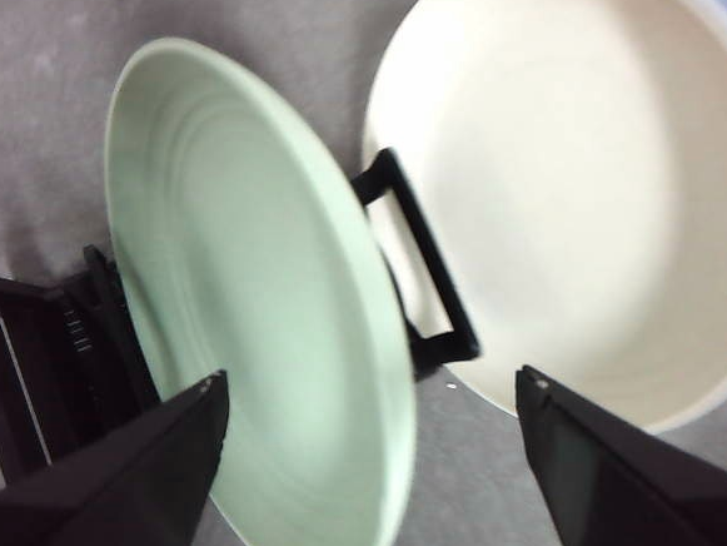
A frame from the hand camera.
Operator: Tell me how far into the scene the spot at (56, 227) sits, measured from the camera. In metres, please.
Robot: 0.315 metres.
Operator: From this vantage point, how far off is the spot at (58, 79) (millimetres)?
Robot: I'd estimate 327 millimetres.
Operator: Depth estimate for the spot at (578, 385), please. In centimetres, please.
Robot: Depth: 24.0 centimetres.
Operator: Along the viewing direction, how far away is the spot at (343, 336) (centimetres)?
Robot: About 18.0 centimetres from the camera.
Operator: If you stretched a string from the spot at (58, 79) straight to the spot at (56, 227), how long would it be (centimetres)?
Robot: Straight line: 8.6 centimetres.
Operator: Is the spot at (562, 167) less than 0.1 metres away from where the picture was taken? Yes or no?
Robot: no
